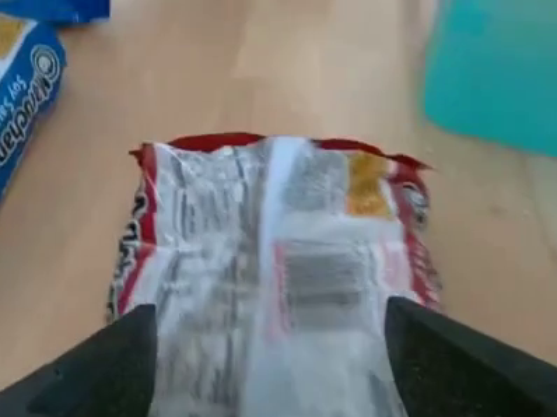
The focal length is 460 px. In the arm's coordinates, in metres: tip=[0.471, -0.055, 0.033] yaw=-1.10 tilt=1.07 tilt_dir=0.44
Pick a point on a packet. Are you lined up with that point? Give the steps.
Packet: at (273, 308)
Where the gripper would land if lowered straight down: (260, 363)
Error right in the image ~ 0.005 m
Error up in the image ~ 0.016 m
Image right, in the arm's axes = (cos(yaw), sin(yaw)) = (cos(-1.10), sin(-1.10)) = (0.454, -0.891)
Image up, in the arm's axes = (-sin(yaw), cos(yaw)) = (0.891, 0.454)
Move = error right * image right + error up * image up = 0.005 * (0.454, -0.891) + 0.016 * (0.891, 0.454) = (0.017, 0.003) m
Target = tip + move = (0.471, -0.055) + (0.017, 0.003) = (0.488, -0.052) m
Distance to move = sqrt(0.017**2 + 0.003**2) = 0.017 m
Lined up (within 0.02 m)? 0.017 < 0.02, so yes
